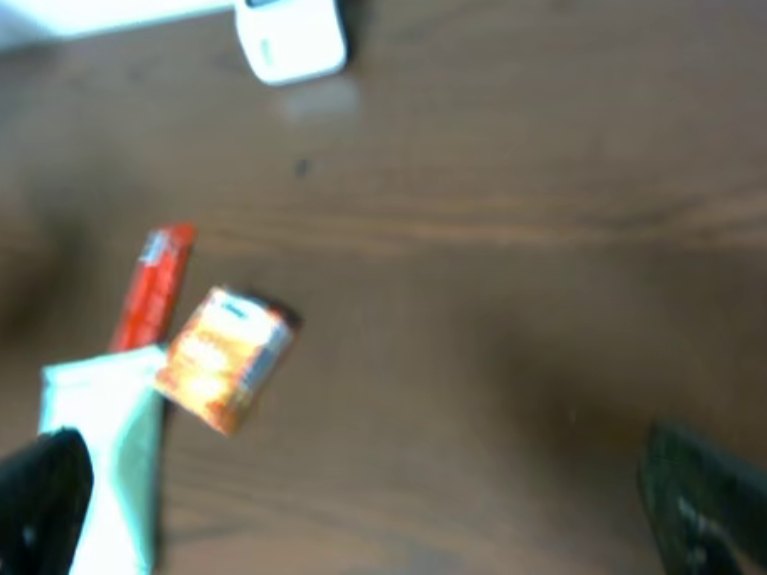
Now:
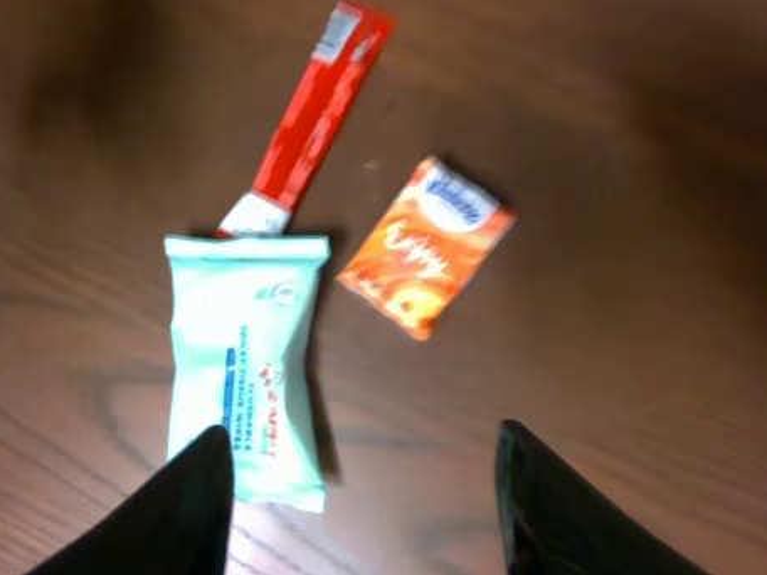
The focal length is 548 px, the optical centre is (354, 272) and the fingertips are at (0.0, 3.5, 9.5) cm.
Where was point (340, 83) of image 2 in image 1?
[166, 272]
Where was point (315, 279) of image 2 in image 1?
[152, 396]
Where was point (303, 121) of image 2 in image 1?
[142, 301]
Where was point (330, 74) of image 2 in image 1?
[157, 270]
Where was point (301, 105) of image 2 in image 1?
[140, 293]
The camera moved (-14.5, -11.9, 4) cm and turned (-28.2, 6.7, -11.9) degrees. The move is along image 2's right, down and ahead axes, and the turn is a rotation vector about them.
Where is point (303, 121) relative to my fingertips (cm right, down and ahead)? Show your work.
In image 1: (142, 301)
Lens distortion: small
Without the rotation = (142, 301) rotated by (28.2, -6.7, 11.9) degrees = (60, -55)
Shift in x = 60 − 303 = -243 px
Pixels from centre = 60 − 354 = -294 px
Depth = (focal length × move right − pixels from centre × move ahead) / shift = (548 × (-14.5) − (-294) × 4) / (-243) = (-7946 − (-1176)) / (-243) = -6770 / (-243) = 27.9 cm
Right of the camera = (x − centre x) × depth / focal length = (303 − 354) × 27.9 / 548 = -2.6 cm
Down from the camera = (y − centre y) × depth / focal length = (121 − 272) × 27.9 / 548 = -7.7 cm
From the fingertips = (right, down, depth) − fingertips = (-2.6, -7.7, 27.9) − (0.0, 3.5, 9.5) = (-2.6, -11.2, 18.4) cm
Would the fingertips close on that exact spot? no
